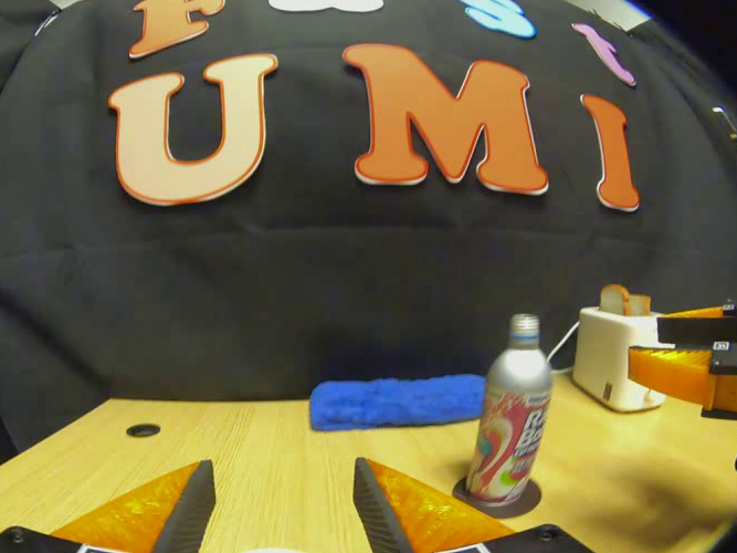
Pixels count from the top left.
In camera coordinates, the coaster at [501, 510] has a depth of 25.1 centimetres.
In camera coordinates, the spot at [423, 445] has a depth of 40.4 centimetres.
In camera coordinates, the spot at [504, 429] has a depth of 25.5 centimetres.
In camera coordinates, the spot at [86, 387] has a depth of 46.6 centimetres.
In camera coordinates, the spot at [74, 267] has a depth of 44.7 centimetres.
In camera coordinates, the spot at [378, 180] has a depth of 54.5 centimetres.
